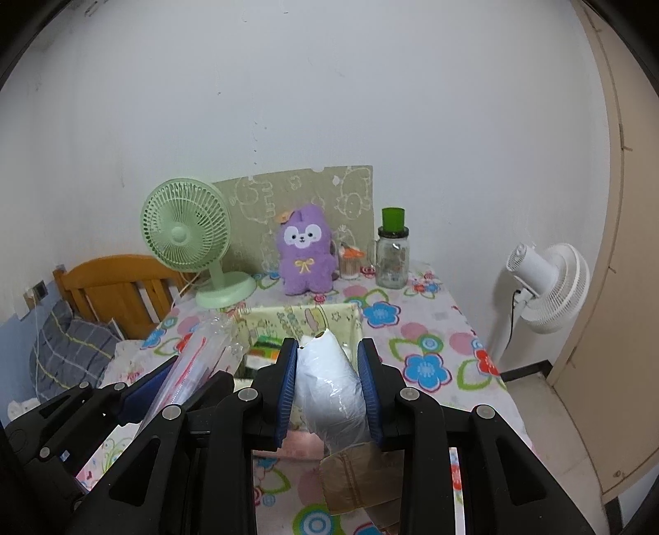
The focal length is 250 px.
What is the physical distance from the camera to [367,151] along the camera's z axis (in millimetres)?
580

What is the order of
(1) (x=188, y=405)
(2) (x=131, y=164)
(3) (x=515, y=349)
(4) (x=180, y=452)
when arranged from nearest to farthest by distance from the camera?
(4) (x=180, y=452) < (1) (x=188, y=405) < (2) (x=131, y=164) < (3) (x=515, y=349)

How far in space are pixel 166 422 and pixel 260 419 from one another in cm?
3.1

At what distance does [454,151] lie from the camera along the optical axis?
1.842 feet

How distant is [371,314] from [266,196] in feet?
1.340

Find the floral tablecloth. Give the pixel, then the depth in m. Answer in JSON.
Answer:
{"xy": [420, 329], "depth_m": 0.455}

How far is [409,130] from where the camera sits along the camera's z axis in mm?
545

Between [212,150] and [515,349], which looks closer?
[212,150]

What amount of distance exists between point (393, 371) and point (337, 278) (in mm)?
575

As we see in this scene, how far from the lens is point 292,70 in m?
0.471

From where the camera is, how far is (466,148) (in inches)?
21.75

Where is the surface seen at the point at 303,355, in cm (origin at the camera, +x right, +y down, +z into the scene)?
(-1.1, 3.2, 10.8)

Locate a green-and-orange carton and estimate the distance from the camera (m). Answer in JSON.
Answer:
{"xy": [262, 345], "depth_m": 0.363}

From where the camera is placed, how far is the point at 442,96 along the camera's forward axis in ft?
1.601

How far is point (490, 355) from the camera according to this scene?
901 mm

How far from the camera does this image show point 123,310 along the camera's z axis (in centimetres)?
79.0

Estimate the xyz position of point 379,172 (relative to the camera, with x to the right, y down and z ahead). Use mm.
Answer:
(133, -283, 604)

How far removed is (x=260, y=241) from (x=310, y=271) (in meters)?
0.211

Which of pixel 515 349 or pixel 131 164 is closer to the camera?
pixel 131 164
